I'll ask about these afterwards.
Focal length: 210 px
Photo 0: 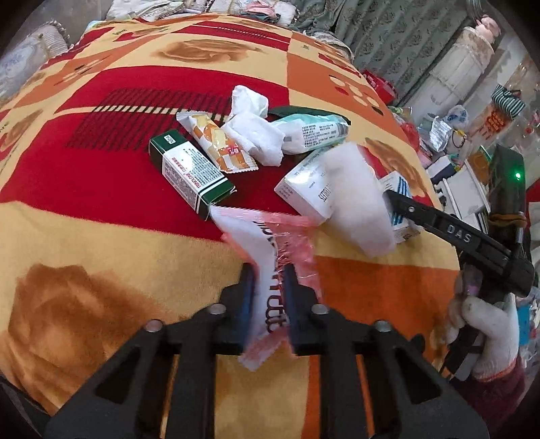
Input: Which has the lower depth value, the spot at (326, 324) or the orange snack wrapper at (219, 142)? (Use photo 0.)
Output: spot at (326, 324)
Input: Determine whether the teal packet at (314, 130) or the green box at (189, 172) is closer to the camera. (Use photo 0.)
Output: green box
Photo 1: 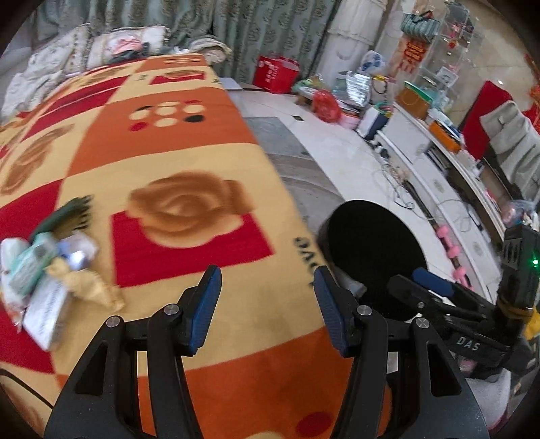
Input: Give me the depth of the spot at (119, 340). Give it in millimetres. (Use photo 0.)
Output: 82
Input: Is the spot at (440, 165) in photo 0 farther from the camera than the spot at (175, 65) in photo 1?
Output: Yes.
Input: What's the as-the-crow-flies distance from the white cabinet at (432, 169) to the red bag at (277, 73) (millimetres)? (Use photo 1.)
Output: 1566
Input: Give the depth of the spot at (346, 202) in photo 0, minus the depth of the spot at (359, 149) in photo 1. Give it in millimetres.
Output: -1313
